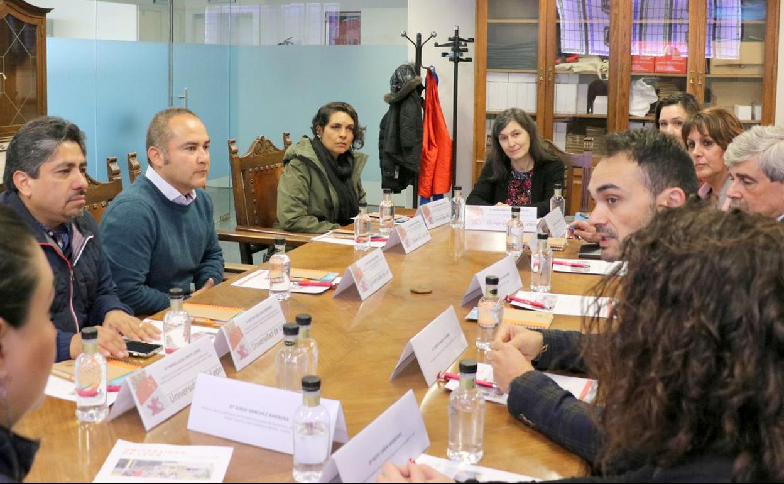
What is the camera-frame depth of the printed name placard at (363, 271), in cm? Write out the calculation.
Opposite edges: (334, 296), (387, 261)
Physical size parallel to the image plane ≈ 20.5 cm
Size in pixels = √((387 − 334)² + (296 − 261)²) = 64 px
Focal length ≈ 830 px
Depth = focal length × physical size / size in pixels = 830 × 20.5 / 64 = 265.9 cm
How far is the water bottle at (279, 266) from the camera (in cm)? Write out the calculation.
Opposite edges: (280, 238), (280, 300)
Physical size parallel to the image plane ≈ 19.8 cm
Size in pixels = 300 − 238 = 62 px
Depth = focal length × physical size / size in pixels = 830 × 19.8 / 62 = 265.1 cm
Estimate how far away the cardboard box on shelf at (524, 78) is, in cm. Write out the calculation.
Opposite edges: (508, 77), (536, 78)
Physical size parallel to the image plane ≈ 22.5 cm
Size in pixels = √((536 − 508)² + (78 − 77)²) = 28 px
Depth = focal length × physical size / size in pixels = 830 × 22.5 / 28 = 667.0 cm
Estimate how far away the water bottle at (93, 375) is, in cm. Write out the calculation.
Opposite edges: (88, 327), (92, 422)
Physical size parallel to the image plane ≈ 18.9 cm
Size in pixels = √((92 − 88)² + (422 − 327)²) = 95 px
Depth = focal length × physical size / size in pixels = 830 × 18.9 / 95 = 165.1 cm
